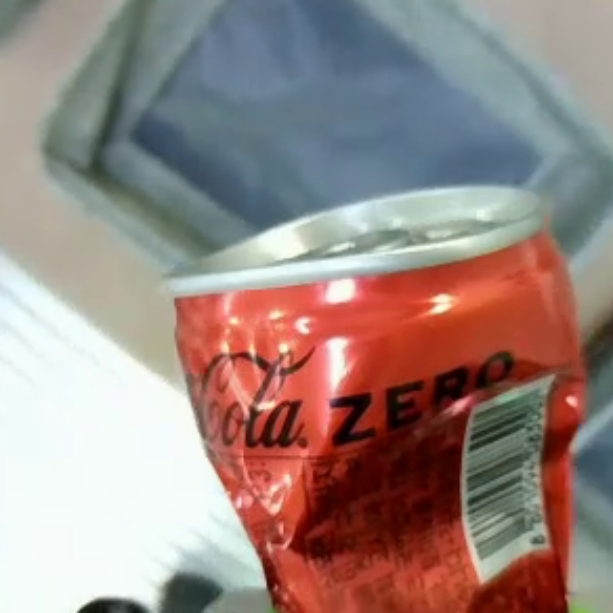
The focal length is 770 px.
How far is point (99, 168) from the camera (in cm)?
45.1
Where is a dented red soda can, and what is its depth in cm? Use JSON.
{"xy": [383, 349], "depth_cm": 9.2}
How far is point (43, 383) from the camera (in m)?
0.692
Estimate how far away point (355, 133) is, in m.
0.462
